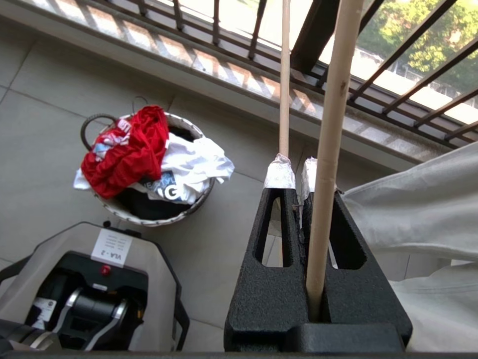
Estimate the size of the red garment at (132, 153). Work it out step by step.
Actual size ≈ 25.5 cm
Edges: (87, 179), (168, 133)
Size in the image = √((168 - 87)² + (179 - 133)²) = 93 px
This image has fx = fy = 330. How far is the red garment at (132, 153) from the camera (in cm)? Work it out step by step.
Distance = focal length · actual size / size in the image = 330 · 25.5 / 93 = 90.5 cm
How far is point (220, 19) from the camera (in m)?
0.983
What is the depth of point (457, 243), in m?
0.509
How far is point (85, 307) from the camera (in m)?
0.994
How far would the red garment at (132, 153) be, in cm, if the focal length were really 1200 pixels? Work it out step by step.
Distance = focal length · actual size / size in the image = 1200 · 25.5 / 93 = 329.0 cm
